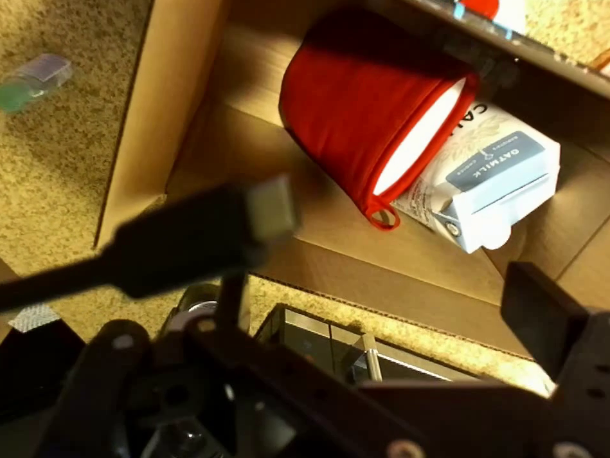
- i need the depth for the surface at [490, 177]
A) 22.2 in
B) 14.7 in
- B
- i need the depth for the surface at [153, 361]
A) 4.3 in
B) 9.5 in
C) 6.4 in
D) 2.9 in
- A
- i need the depth for the surface at [378, 60]
A) 24.5 in
B) 16.5 in
- B
- i need the depth for the surface at [121, 89]
A) 8.4 in
B) 13.1 in
C) 20.4 in
D) 5.4 in
- C
- i need the depth for the surface at [240, 145]
A) 81.1 in
B) 8.3 in
C) 17.8 in
D) 38.0 in
- C
- i need the depth for the surface at [250, 148]
A) 29.0 in
B) 47.1 in
C) 17.8 in
- C
- How far away from the viewer does the surface at [559, 208] sit?
A) 22.8 in
B) 16.2 in
C) 32.1 in
- B
- Can you measure the surface at [240, 145] to the surface at [250, 148]? In inches, please.
- 0.4 in.
